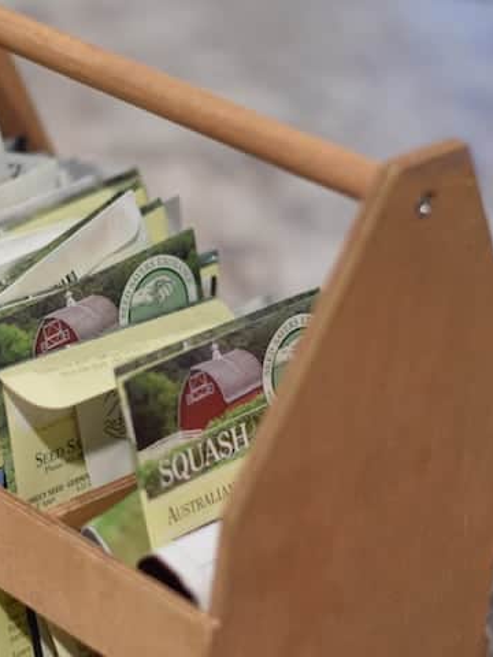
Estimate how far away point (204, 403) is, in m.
0.963
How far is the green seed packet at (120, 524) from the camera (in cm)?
95.8
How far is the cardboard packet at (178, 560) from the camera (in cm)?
93.0
